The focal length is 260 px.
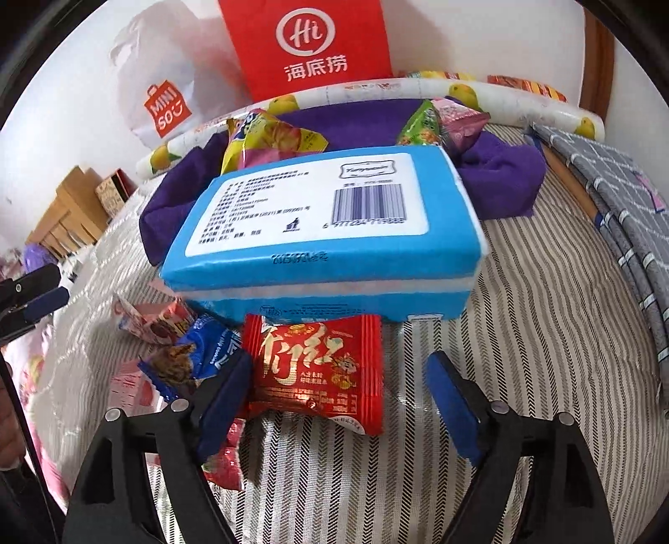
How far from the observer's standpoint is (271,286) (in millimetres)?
113

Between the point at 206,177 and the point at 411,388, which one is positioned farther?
the point at 206,177

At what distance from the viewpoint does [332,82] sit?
30.0cm

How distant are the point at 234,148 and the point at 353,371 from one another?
0.683 ft

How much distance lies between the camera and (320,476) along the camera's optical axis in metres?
0.095

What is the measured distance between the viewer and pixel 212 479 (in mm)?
85

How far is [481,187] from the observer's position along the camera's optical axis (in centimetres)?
14.7

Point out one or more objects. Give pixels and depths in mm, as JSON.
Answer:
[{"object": "blue snack packet", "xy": [196, 359], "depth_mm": 115}, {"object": "red snack packet", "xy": [317, 368], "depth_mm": 105}, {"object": "blue tissue pack", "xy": [326, 226], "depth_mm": 101}]

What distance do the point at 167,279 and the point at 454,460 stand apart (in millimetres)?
167

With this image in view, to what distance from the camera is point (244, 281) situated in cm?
11.2

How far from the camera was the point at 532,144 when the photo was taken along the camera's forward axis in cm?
22.1

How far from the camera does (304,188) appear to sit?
119 mm

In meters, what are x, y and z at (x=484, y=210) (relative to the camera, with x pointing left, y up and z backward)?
(-0.105, 0.054, -0.160)

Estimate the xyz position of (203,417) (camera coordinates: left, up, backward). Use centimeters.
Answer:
(4.2, -4.1, -6.3)

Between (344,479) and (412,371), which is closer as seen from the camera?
(344,479)

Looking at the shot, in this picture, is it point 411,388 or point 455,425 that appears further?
point 411,388

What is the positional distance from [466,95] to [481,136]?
0.151m
